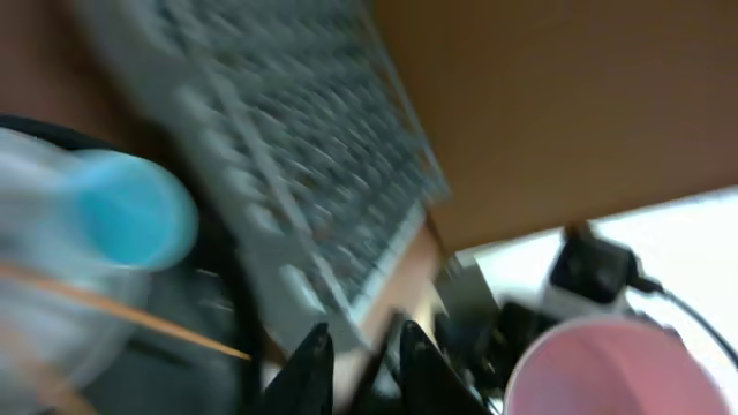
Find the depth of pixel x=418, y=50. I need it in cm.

About 77.3 cm from the camera.

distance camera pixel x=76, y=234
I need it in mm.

It's 213 mm away.

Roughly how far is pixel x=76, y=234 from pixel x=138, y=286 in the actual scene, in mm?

Close to 97 mm.

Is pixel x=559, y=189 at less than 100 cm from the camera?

Yes

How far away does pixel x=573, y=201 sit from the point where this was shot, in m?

0.797 m.

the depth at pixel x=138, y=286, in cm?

That's 29.6 cm.

